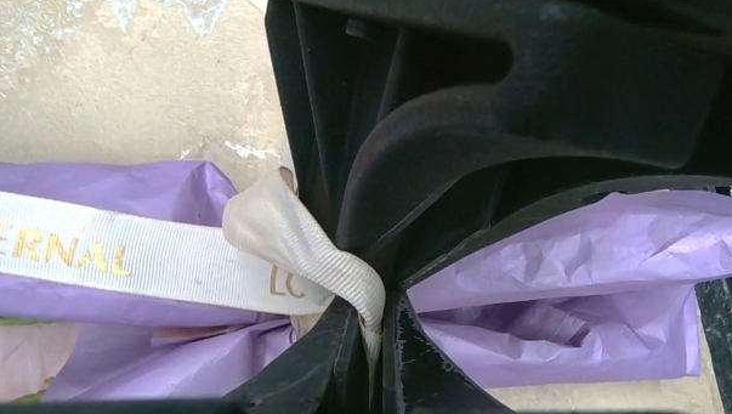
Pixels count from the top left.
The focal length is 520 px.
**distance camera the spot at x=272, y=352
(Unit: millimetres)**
187 mm

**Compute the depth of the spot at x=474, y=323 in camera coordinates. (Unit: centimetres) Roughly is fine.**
20 cm

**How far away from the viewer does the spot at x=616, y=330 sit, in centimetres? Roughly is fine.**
21 cm

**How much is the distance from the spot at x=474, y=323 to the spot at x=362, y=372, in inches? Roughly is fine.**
4 in

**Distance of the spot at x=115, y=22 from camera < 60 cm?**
yes

